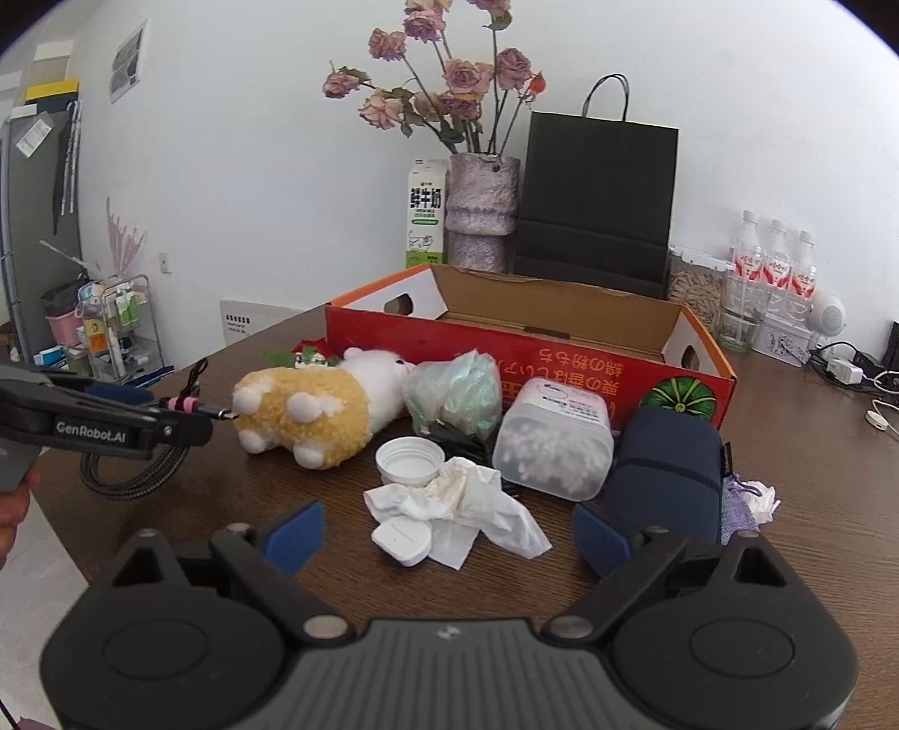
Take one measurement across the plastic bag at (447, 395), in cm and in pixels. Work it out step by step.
Real size: about 6.5 cm
Edge pixels: (403, 395), (501, 395)
Apparent size = 501 - 403 = 98 px
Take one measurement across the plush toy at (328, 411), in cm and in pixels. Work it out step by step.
Real size: about 6.2 cm
Edge pixels: (316, 364), (341, 462)
Apparent size = sqrt((341 - 316)^2 + (462 - 364)^2) = 101 px
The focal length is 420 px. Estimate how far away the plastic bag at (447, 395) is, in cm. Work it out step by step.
Depth = focal length * real size / apparent size = 420 * 6.5 / 98 = 27.9 cm
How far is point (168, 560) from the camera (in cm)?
6.7
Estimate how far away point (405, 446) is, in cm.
25.9
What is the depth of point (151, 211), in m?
1.190
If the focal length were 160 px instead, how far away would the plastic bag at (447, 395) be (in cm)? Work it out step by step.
Depth = focal length * real size / apparent size = 160 * 6.5 / 98 = 10.6 cm
